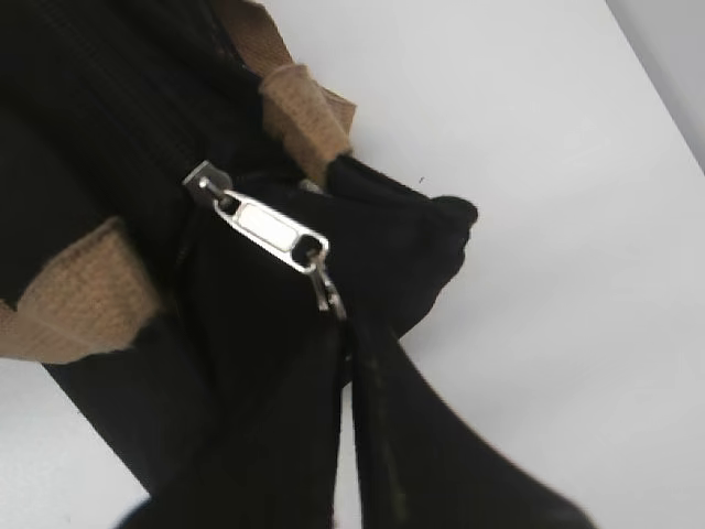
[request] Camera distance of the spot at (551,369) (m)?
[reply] 0.30 m
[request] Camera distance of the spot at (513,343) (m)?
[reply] 0.30 m
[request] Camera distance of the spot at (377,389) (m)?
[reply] 0.09 m
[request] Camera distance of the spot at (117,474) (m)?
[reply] 0.27 m
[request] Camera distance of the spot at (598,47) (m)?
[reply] 0.34 m
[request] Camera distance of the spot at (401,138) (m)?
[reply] 0.32 m
